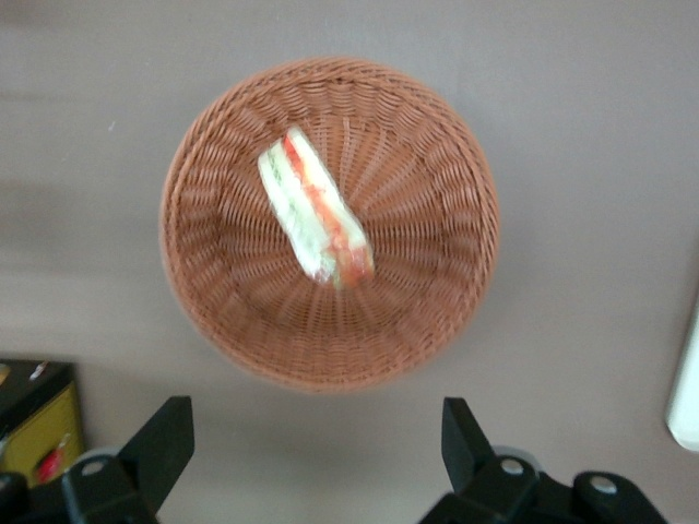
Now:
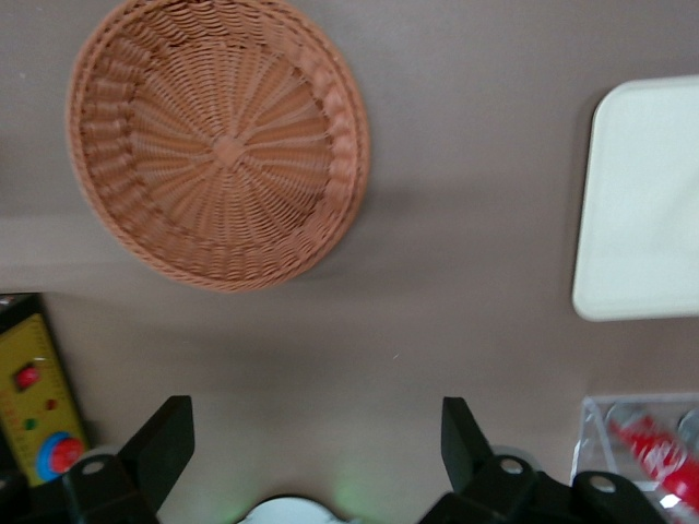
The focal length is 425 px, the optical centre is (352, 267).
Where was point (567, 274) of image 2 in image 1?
[670, 401]
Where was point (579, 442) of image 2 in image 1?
out of view
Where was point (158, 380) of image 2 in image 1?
[192, 474]
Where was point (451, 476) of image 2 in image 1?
on the gripper
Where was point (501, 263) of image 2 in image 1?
[601, 382]
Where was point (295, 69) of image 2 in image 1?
[420, 159]
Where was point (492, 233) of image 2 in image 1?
[596, 349]
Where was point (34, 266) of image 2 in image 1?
[74, 333]
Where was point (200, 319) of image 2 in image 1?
[256, 410]
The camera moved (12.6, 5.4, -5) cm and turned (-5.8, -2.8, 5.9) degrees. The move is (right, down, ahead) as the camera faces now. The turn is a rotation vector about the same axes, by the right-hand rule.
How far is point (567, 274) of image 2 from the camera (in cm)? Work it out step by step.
Match in image 1: (670, 401)
Lens distortion: small
With the camera's turn undone = (670, 401) rotated by (5.8, 2.8, -5.9) degrees = (706, 325)
Disparity in x = 706 - 567 = 139 px
Pixels from centre = 706 - 352 = 354 px
Depth = (focal length * move right - pixels from centre * move ahead) / disparity = (425 * 12.6 - 354 * (-5)) / 139 = (5355 - (-1770)) / 139 = 7125 / 139 = 51.3 cm
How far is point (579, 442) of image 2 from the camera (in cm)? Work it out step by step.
Match in image 1: out of view, so can't triangulate
Depth by eye ~ 59.7 cm
